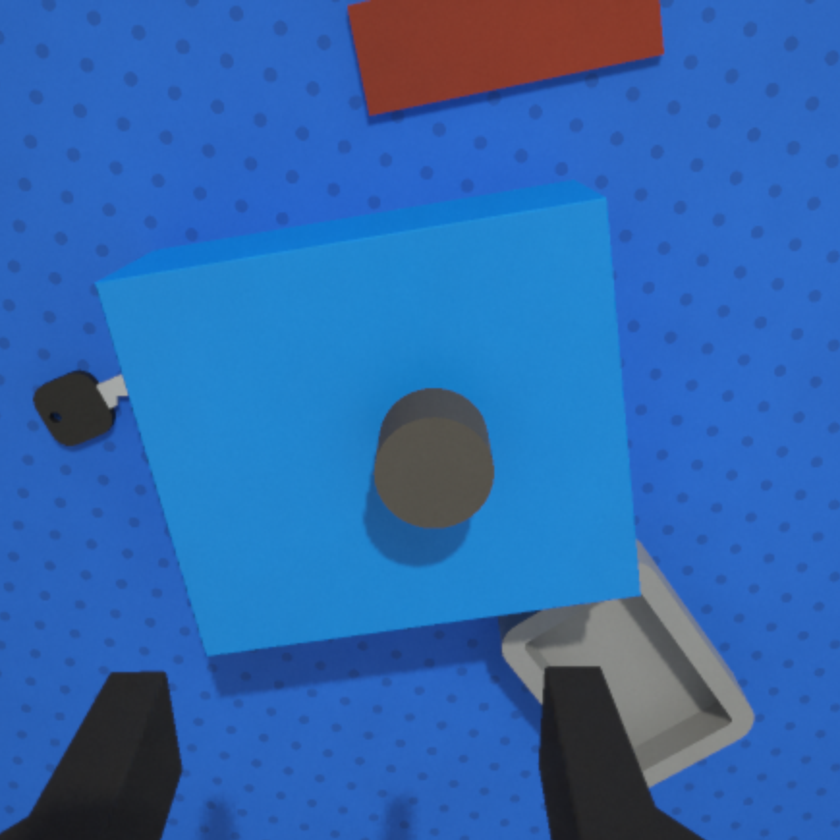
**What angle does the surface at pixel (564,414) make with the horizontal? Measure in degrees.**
0

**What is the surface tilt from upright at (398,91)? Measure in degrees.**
90

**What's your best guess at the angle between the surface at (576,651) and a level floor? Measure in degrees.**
0

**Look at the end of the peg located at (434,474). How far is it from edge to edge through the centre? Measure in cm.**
3.0

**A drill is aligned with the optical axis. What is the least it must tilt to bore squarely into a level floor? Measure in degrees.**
19

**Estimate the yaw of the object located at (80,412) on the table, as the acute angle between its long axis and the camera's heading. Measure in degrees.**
66

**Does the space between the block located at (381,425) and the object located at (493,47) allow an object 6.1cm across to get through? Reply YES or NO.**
NO

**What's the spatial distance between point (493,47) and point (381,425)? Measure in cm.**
11.5

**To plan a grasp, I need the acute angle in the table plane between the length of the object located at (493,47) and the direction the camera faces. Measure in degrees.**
77

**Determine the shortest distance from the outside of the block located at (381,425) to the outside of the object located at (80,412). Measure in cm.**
1.1

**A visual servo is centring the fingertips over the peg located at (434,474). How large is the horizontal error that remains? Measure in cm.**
1.3

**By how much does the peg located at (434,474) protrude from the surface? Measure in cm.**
2.5

